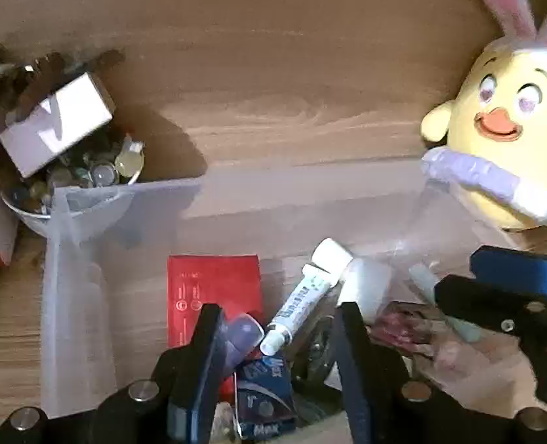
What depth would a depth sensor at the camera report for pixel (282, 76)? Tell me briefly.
Roughly 0.327 m.
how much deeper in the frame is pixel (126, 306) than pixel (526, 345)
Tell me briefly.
About 0.128 m.
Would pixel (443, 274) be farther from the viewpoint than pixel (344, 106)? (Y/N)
N
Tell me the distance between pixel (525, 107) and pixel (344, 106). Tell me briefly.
About 0.168 m.
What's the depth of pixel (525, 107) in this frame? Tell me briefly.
It's roughly 0.275 m from the lens.
